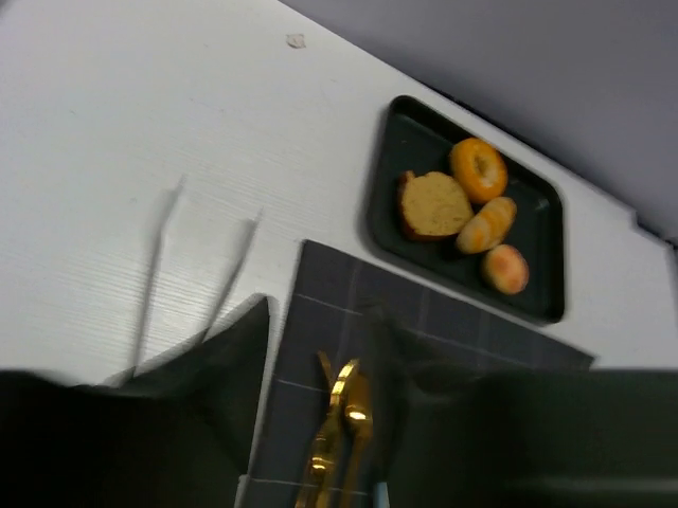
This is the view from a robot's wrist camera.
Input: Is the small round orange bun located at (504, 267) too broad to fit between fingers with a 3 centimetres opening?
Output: Yep.
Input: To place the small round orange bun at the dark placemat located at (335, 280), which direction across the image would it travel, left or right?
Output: left
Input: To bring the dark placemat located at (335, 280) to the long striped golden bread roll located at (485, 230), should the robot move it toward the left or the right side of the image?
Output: right
